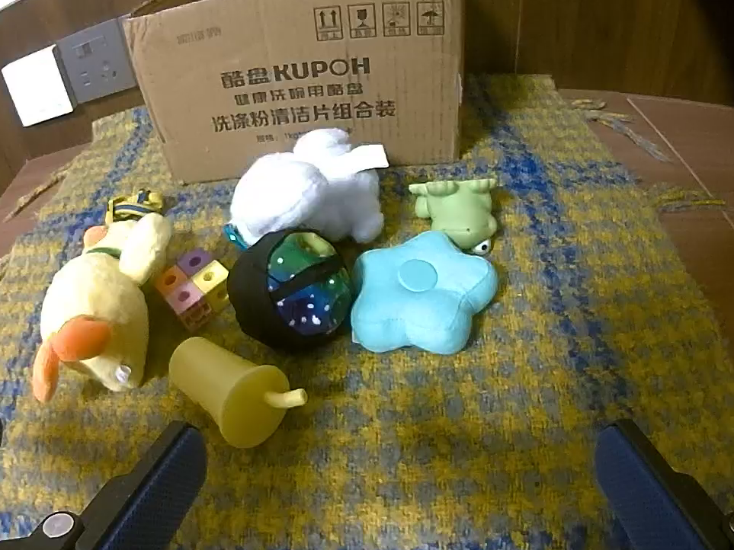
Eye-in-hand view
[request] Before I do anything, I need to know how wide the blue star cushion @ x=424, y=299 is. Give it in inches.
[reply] 2.8 in, roughly.
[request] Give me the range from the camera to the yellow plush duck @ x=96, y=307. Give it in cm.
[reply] 19.8 cm.
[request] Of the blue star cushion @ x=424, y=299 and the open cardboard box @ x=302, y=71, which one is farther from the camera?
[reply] The open cardboard box is farther.
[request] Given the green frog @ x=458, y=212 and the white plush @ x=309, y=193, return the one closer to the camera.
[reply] The white plush is the nearer one.
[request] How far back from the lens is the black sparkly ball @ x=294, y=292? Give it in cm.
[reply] About 21.2 cm.
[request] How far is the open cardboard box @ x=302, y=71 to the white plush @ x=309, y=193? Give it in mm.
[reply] About 127 mm.
